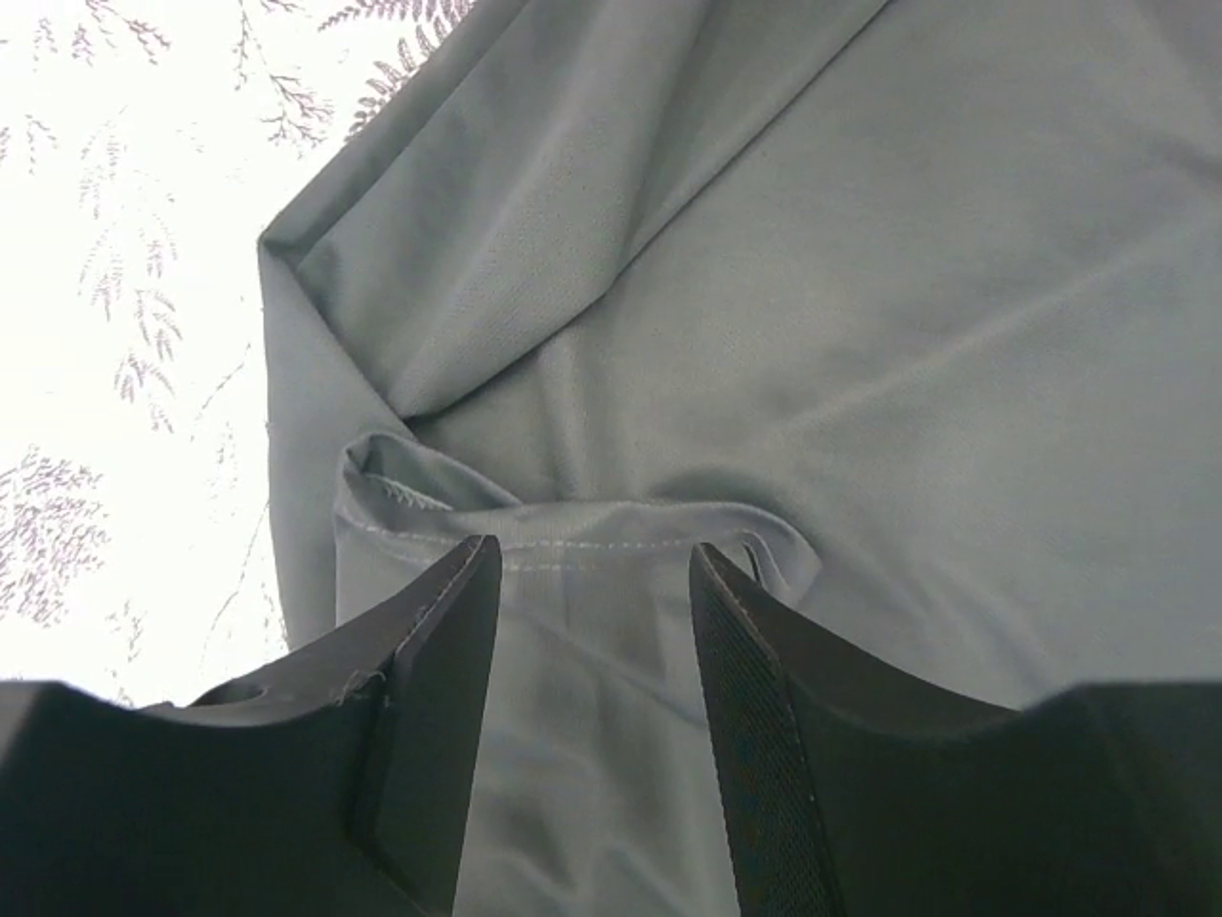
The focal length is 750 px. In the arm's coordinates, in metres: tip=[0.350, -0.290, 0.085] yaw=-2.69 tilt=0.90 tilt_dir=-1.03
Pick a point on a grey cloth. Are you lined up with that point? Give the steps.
Grey cloth: at (833, 291)
Where the gripper would land if lowered straight down: (618, 531)
Error right in the image ≈ 0.061 m
Error up in the image ≈ 0.068 m
Image right, in the arm's axes = (cos(yaw), sin(yaw)) = (cos(-2.69), sin(-2.69)) = (-0.900, -0.436)
Image up, in the arm's axes = (-sin(yaw), cos(yaw)) = (0.436, -0.900)
Move = error right · image right + error up · image up = 0.061 · (-0.900, -0.436) + 0.068 · (0.436, -0.900) = (-0.025, -0.088) m
New position = tip + move = (0.350, -0.290) + (-0.025, -0.088) = (0.325, -0.378) m
Distance to move = √((-0.025)² + (-0.088)²) = 0.091 m
Lined up (within 0.02 m)? 0.091 ≥ 0.02, so no
